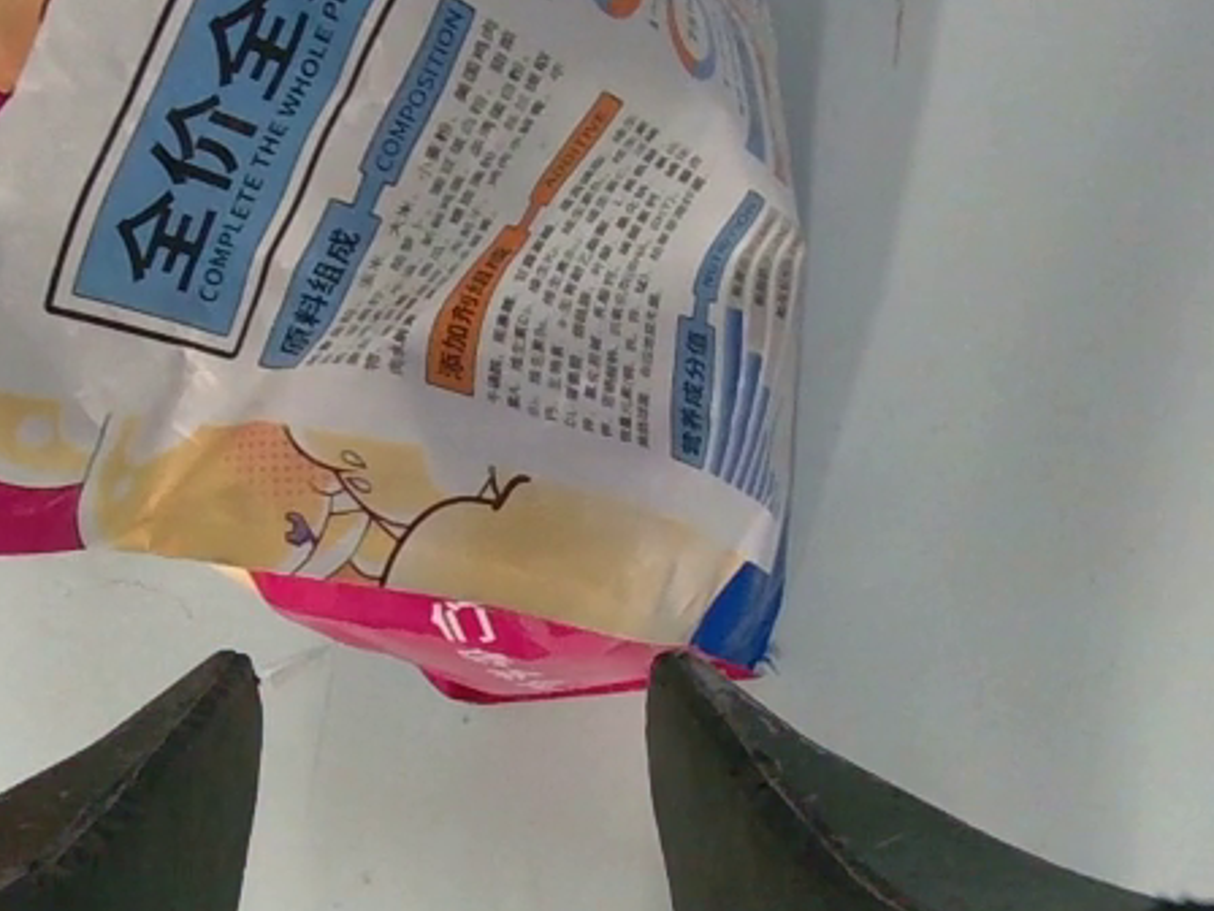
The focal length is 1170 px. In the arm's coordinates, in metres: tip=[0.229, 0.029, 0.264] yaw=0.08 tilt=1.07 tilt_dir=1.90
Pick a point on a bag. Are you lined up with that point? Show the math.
Bag: at (256, 264)
Going straight down, the gripper lands at: (790, 675)
Error right in the picture: about -0.043 m
Error up in the picture: about 0.067 m
Picture right, in the arm's axes = (cos(yaw), sin(yaw)) = (cos(0.08), sin(0.08)) = (0.997, 0.080)
Picture up, in the arm's axes = (-sin(yaw), cos(yaw)) = (-0.080, 0.997)
Move = error right * picture right + error up * picture up = -0.043 * (0.997, 0.080) + 0.067 * (-0.080, 0.997) = (-0.048, 0.063) m
Target = tip + move = (0.229, 0.029) + (-0.048, 0.063) = (0.181, 0.092) m
Length of the move = sqrt((-0.048)^2 + 0.063^2) = 0.079 m
Lined up (within 0.02 m)? 0.079 >= 0.02, so no
